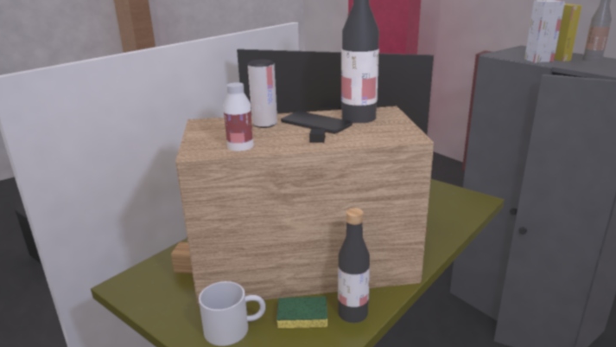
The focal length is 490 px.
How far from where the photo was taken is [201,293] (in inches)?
35.91

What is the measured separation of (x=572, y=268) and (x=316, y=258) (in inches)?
45.51

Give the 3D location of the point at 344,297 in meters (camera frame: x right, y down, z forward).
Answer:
(0.070, 0.237, 0.930)

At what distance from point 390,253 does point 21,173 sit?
84.0 centimetres

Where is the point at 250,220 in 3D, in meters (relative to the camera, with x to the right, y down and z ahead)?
(-0.112, 0.090, 0.937)

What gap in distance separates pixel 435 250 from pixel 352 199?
0.338 meters

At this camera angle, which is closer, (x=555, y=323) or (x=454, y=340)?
(x=555, y=323)

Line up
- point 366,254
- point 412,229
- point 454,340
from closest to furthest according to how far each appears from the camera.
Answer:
1. point 366,254
2. point 412,229
3. point 454,340

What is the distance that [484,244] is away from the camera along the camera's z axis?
200.5 cm

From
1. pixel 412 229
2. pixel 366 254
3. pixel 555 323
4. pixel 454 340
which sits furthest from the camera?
pixel 454 340

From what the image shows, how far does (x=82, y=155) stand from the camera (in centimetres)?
120.0

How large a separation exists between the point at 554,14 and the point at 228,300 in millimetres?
1399

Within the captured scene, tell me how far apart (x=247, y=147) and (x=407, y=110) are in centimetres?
52.7

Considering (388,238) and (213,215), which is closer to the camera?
(213,215)

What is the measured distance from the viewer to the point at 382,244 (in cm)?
100.1

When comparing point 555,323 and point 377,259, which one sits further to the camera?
point 555,323

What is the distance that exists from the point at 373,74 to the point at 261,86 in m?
0.232

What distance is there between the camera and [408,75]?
4.038ft

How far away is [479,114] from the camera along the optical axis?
73.12 inches

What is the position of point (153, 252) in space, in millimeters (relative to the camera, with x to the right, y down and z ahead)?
(-458, 233, 1443)

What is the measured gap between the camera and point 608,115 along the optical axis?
1459 mm

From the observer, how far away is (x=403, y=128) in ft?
3.286

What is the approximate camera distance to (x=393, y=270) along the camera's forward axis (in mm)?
1033
